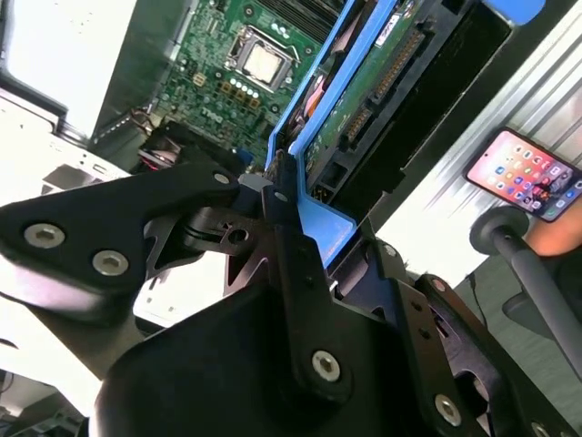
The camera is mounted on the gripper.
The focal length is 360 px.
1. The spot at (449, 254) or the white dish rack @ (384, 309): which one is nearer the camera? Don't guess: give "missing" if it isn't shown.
missing
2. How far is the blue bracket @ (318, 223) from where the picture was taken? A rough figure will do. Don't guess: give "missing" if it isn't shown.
~13 centimetres.
